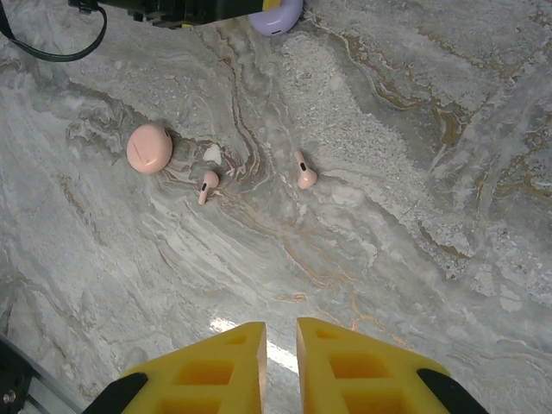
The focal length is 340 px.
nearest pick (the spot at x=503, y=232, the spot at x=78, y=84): the spot at x=503, y=232
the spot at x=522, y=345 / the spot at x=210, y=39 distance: 35.6 cm
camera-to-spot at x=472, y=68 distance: 23.2 cm
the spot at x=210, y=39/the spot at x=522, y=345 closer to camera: the spot at x=522, y=345
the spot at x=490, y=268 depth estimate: 21.7 cm
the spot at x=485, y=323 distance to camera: 21.5 cm
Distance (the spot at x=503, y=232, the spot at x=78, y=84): 46.9 cm
